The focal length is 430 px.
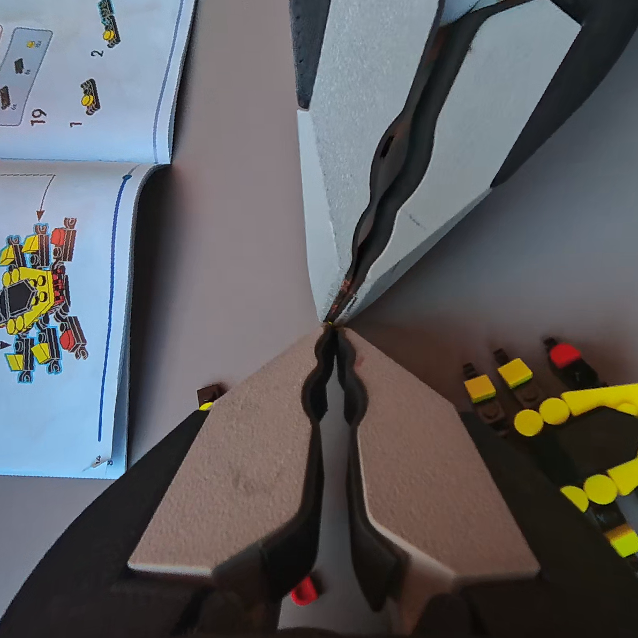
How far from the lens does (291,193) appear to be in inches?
7.22

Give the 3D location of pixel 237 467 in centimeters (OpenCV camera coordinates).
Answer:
(-1.5, 2.9, 7.9)

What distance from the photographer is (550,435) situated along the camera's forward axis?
119mm

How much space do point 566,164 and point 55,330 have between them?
20.4 cm

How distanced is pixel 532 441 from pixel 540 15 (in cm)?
11.0

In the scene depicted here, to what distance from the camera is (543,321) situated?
15.7cm

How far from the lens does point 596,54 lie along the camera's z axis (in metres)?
0.12

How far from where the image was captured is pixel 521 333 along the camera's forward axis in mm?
156

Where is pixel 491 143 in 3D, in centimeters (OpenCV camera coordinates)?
(4.8, -4.6, 12.3)

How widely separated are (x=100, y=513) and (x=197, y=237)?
126 millimetres

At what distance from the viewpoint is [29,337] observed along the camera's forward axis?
0.511ft

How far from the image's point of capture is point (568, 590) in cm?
5.6

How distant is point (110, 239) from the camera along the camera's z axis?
0.519ft

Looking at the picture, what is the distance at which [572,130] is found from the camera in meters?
0.18

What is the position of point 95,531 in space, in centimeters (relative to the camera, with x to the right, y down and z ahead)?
(-3.6, 3.5, 6.8)

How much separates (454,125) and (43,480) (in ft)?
0.57
